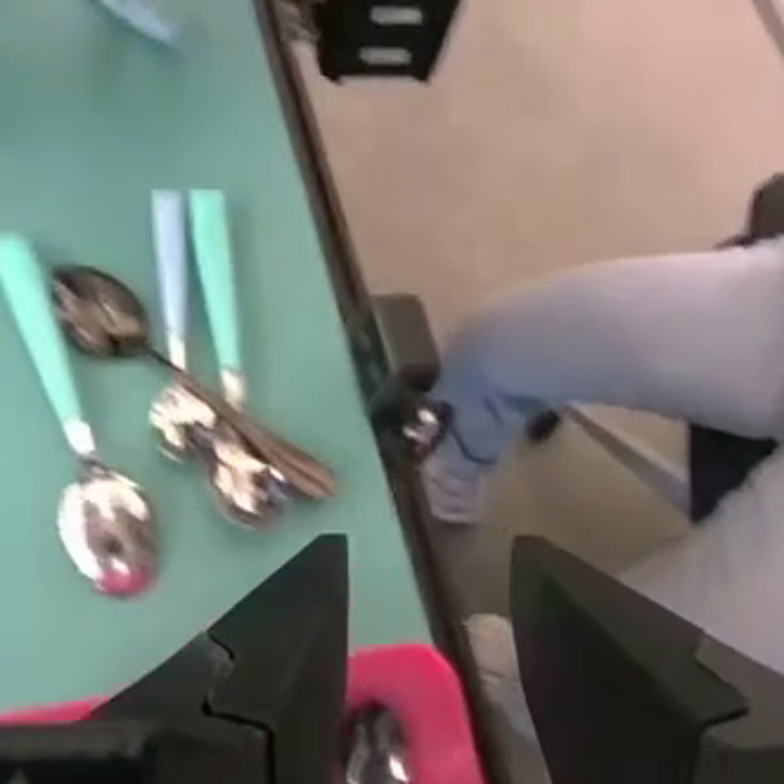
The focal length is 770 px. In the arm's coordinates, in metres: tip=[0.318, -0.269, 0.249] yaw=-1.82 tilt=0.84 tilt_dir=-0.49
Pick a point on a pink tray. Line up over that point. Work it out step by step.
Pink tray: pixel (399, 676)
Going straight down, the gripper lands at: (235, 730)
Error right in the image ≈ 0.055 m
Error up in the image ≈ 0.016 m
Image right, in the arm's axes = (cos(yaw), sin(yaw)) = (cos(-1.82), sin(-1.82)) = (-0.247, -0.969)
Image up, in the arm's axes = (-sin(yaw), cos(yaw)) = (0.969, -0.247)
Move = error right * image right + error up * image up = 0.055 * (-0.247, -0.969) + 0.016 * (0.969, -0.247) = (0.002, -0.057) m
Goal = tip + move = (0.318, -0.269) + (0.002, -0.057) = (0.320, -0.326) m
Length of the move = sqrt(0.002^2 + (-0.057)^2) = 0.057 m
Lined up before the move (within 0.02 m)? 0.057 >= 0.02, so no
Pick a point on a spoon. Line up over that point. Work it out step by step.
Spoon: pixel (105, 522)
Going straight down, the gripper lands at: (235, 730)
Error right in the image ≈ -0.064 m
Error up in the image ≈ 0.083 m
Image right, in the arm's axes = (cos(yaw), sin(yaw)) = (cos(-1.82), sin(-1.82)) = (-0.247, -0.969)
Image up, in the arm's axes = (-sin(yaw), cos(yaw)) = (0.969, -0.247)
Move = error right * image right + error up * image up = -0.064 * (-0.247, -0.969) + 0.083 * (0.969, -0.247) = (0.096, 0.042) m
Goal = tip + move = (0.318, -0.269) + (0.096, 0.042) = (0.414, -0.227) m
Length of the move = sqrt(0.096^2 + 0.042^2) = 0.105 m
Lined up before the move (within 0.02 m)? 0.105 >= 0.02, so no
